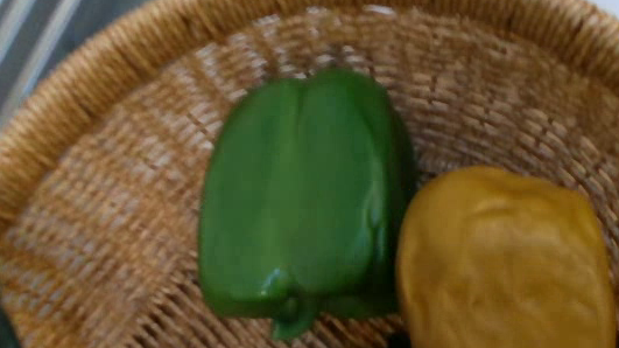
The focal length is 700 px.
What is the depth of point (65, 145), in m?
0.245
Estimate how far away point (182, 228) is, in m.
0.281
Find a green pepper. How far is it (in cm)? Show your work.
Location: (304, 206)
Endpoints: (285, 340), (329, 68)
Span in the image = sqrt((329 - 285)^2 + (340 - 68)^2) = 276 px
Physical span: about 8.9 cm
Depth = focal length * physical span / span in the image = 700 * 8.9 / 276 = 22.6 cm
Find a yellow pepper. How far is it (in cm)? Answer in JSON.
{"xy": [507, 305], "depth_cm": 15.6}
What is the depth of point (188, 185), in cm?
27.7
